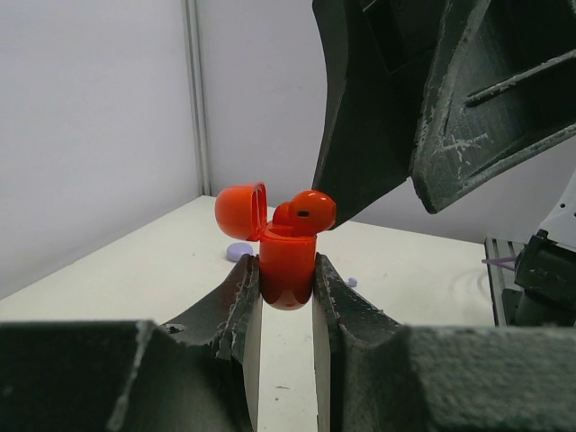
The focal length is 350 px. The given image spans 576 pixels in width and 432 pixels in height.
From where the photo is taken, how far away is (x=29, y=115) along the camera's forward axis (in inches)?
21.94

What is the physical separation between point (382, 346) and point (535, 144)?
10.5 centimetres

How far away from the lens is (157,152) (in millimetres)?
832

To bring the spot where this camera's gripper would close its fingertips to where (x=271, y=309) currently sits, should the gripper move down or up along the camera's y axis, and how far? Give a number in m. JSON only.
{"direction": "down", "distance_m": 0.117}

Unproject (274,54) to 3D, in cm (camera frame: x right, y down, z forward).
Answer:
(-3.3, -37.9, 80.6)

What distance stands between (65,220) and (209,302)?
67.7 centimetres

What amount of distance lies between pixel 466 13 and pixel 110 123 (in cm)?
73.2

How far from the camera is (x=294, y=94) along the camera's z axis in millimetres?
821

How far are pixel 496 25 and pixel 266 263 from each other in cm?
11.3

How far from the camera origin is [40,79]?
1.854 feet

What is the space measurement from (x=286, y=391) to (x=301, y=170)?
0.581m

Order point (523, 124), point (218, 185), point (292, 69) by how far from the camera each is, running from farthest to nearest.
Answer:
1. point (218, 185)
2. point (292, 69)
3. point (523, 124)

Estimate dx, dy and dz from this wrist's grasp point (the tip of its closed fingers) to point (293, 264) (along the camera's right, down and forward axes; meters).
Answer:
(0.002, -0.003, -0.029)

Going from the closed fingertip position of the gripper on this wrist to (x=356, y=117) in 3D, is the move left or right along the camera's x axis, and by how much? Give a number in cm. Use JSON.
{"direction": "right", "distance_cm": 3.0}

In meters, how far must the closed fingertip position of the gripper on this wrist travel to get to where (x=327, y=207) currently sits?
0.035

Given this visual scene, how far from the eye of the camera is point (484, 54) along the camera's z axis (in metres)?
0.113

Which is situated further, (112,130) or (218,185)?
(218,185)

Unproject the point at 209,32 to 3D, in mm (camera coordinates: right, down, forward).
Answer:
(-192, -454, 851)

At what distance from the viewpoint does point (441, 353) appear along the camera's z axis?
0.106 feet

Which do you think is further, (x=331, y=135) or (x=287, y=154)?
(x=287, y=154)

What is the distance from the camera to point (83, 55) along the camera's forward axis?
622 millimetres

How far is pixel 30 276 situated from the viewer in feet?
1.968

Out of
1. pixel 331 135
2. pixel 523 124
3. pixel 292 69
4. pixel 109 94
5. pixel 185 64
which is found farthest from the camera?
pixel 185 64

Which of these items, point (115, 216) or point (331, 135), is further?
point (115, 216)

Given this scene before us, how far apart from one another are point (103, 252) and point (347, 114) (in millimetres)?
667

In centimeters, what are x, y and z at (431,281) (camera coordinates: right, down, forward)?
(24.6, 10.6, 60.4)

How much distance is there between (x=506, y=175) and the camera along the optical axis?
27.88 inches
